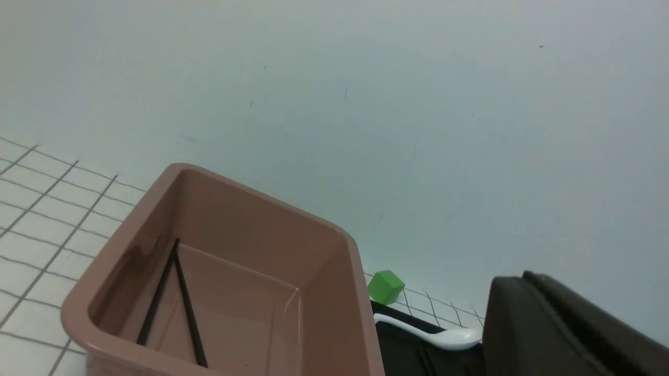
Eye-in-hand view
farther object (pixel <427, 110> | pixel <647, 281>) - Pixel <647, 281>.
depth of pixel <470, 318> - 79 cm.
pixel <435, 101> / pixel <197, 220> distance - 34 cm.
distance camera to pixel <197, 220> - 55 cm.
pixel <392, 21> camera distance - 57 cm.
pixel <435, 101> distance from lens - 63 cm.
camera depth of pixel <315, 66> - 59 cm.
